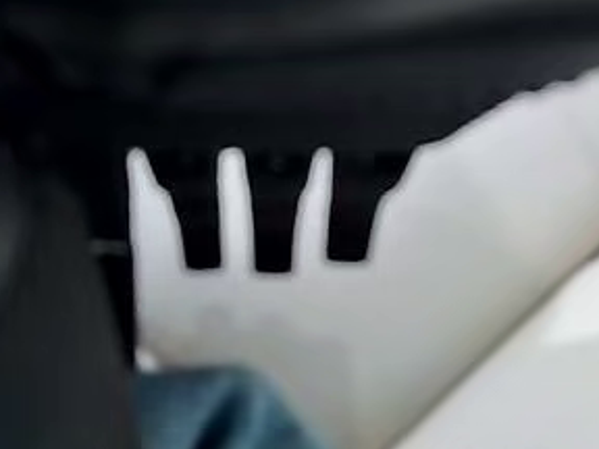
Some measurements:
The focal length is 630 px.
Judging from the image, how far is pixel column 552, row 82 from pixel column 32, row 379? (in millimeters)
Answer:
59 millimeters
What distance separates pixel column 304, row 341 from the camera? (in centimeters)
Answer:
25 centimeters
